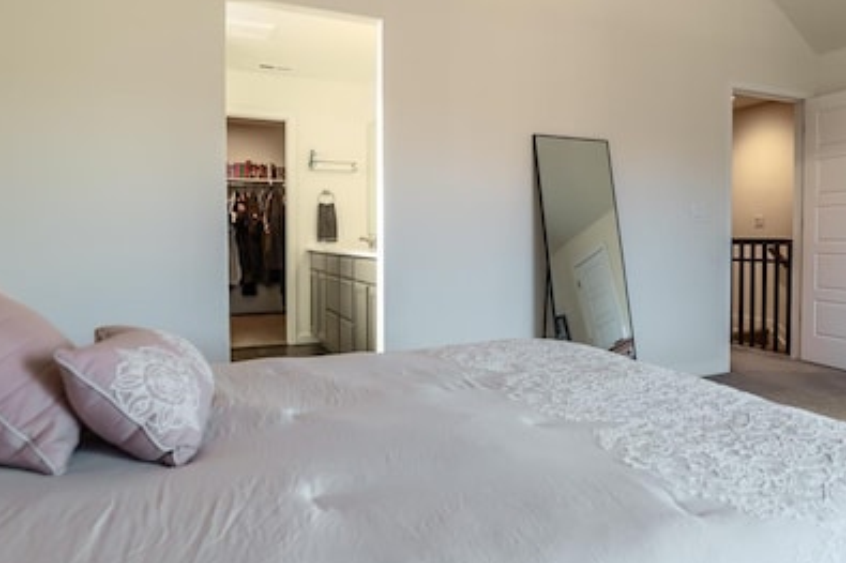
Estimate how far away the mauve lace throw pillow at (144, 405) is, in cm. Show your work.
Edge pixels: (63, 389), (215, 389)
True size ~ 23.1 cm
Apparent size = 215 - 63 = 152 px
Focal length ~ 640 px
Distance from the camera = focal length * true size / apparent size = 640 * 23.1 / 152 = 97.3 cm
